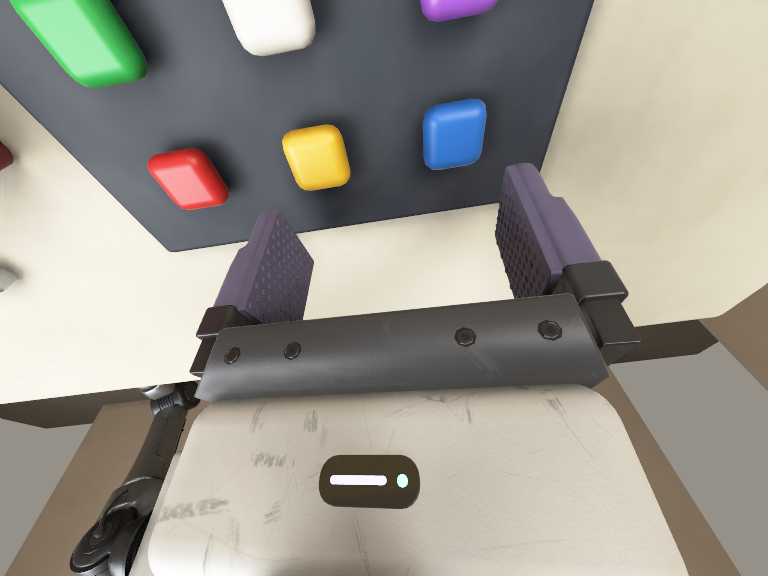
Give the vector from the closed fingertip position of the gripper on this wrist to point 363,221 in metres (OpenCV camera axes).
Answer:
(-0.016, -0.008, 0.030)

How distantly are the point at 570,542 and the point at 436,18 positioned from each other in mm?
133

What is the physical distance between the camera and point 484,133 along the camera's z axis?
12.5 cm

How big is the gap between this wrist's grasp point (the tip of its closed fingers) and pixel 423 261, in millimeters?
77

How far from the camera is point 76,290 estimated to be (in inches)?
7.83

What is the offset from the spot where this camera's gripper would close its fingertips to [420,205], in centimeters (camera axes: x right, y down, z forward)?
(1.7, -1.5, 2.4)

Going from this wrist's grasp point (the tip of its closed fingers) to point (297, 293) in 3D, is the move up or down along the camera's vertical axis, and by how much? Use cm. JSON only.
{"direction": "down", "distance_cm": 3.3}

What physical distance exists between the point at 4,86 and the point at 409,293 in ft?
0.723

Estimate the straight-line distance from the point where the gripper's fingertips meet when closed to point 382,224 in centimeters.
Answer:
4.5

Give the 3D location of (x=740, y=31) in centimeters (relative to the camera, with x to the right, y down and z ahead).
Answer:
(14.5, -10.4, 11.1)

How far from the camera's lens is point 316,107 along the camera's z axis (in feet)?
0.370

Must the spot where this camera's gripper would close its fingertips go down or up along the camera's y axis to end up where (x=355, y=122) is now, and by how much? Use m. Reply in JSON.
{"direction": "up", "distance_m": 0.041}

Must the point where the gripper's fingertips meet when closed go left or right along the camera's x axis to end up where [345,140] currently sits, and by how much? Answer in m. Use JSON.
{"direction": "left", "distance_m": 0.021}

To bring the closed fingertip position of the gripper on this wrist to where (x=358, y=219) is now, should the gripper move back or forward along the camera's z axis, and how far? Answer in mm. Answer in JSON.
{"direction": "forward", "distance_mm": 28}

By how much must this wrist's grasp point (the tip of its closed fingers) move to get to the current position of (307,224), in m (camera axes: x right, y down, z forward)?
(-0.048, -0.006, 0.029)

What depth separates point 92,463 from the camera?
1.994m

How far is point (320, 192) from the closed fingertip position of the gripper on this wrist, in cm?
4.4

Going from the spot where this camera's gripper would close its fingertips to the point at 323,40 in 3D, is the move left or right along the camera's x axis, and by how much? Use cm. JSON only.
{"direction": "left", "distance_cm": 2.5}

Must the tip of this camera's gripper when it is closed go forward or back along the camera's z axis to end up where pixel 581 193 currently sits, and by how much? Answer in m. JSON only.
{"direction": "forward", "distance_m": 0.036}

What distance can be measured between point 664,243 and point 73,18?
12.82 inches
